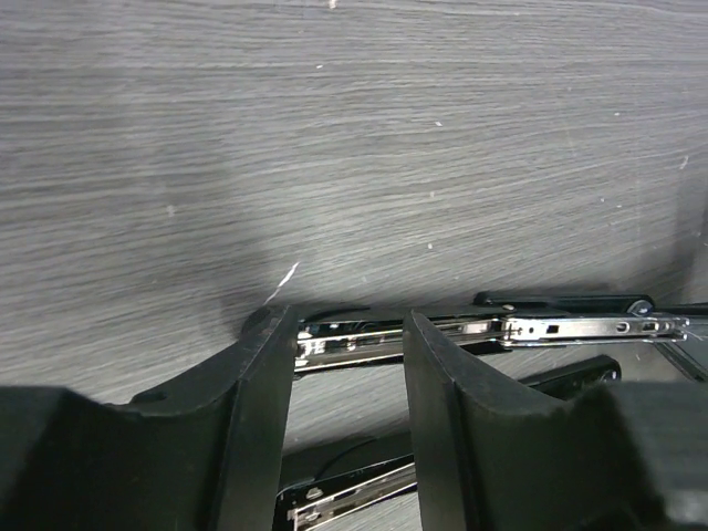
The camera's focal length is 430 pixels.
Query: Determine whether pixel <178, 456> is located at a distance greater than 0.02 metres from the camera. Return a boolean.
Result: True
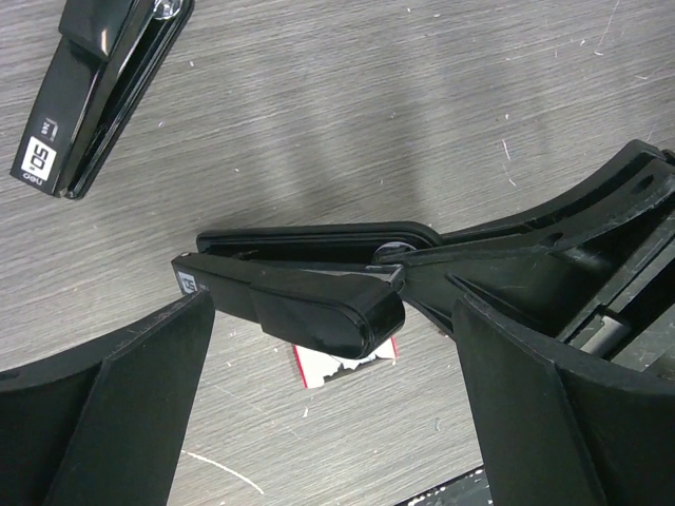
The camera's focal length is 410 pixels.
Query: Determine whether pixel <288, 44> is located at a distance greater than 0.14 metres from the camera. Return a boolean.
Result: True
